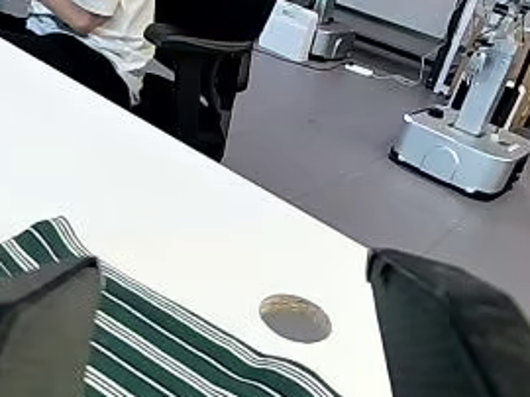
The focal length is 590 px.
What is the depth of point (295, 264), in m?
0.45
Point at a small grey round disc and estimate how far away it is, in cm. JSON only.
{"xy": [293, 317], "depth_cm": 39.7}
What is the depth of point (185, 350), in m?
0.34
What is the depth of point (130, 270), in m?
0.40
